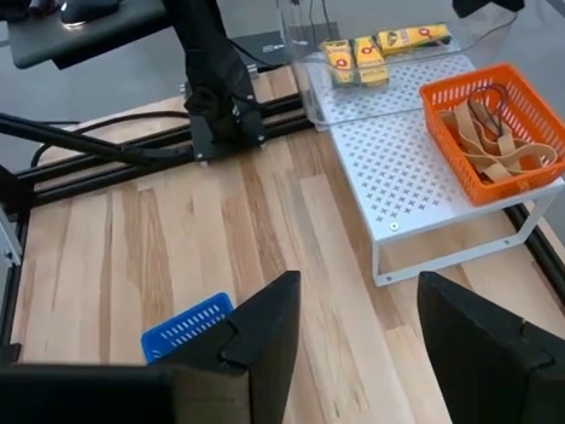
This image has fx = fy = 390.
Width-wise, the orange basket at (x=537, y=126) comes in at 11.8 centimetres.
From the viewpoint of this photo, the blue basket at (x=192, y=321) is 48.5 centimetres away.
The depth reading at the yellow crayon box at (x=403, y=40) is 56.1 centimetres.
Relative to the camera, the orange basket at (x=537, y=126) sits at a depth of 42.2 centimetres.
